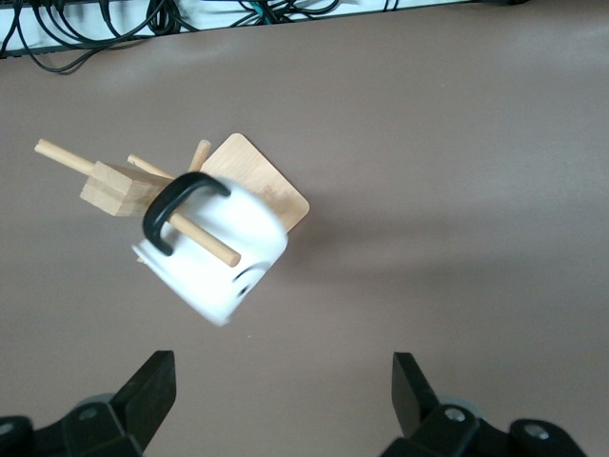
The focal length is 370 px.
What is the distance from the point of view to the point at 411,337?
552 mm

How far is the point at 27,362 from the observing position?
0.58 m

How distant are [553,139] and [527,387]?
36.8 centimetres

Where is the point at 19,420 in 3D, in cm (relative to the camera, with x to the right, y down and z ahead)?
(-7.9, 5.2, 10.1)

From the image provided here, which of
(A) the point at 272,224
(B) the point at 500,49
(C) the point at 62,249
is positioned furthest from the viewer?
(C) the point at 62,249

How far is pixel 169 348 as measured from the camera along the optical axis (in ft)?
1.87

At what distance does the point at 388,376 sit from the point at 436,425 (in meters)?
0.49

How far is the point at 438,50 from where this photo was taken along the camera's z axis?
0.54m

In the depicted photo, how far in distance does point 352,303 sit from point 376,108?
0.29 m

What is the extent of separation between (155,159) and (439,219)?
43.6cm

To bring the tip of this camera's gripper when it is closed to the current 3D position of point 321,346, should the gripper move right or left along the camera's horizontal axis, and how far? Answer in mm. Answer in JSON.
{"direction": "right", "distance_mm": 31}

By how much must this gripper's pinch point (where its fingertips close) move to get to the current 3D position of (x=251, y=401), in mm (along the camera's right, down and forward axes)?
(-76, 199, 404)

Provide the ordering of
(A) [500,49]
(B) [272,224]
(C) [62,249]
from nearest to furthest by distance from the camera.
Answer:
1. (B) [272,224]
2. (A) [500,49]
3. (C) [62,249]

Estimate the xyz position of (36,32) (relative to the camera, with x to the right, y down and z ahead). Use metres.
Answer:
(-0.417, -0.307, 0.564)

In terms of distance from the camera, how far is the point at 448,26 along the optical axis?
0.53 meters

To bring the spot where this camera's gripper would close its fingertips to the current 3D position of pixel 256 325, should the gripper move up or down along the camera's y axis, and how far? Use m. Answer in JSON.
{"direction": "down", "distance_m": 0.079}

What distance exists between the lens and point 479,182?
539 millimetres

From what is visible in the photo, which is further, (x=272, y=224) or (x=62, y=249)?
(x=62, y=249)

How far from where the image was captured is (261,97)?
1.803 ft

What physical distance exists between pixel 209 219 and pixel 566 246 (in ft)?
1.73

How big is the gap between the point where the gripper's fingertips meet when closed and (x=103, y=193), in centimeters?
14.9

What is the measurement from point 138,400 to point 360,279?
0.46 meters

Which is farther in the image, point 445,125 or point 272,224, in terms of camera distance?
point 445,125

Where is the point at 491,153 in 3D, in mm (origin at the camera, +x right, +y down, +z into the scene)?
(269, -115, 536)

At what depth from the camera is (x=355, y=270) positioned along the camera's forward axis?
21.75 inches

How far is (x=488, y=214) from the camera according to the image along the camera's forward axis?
1.771ft

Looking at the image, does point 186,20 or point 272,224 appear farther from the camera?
point 186,20
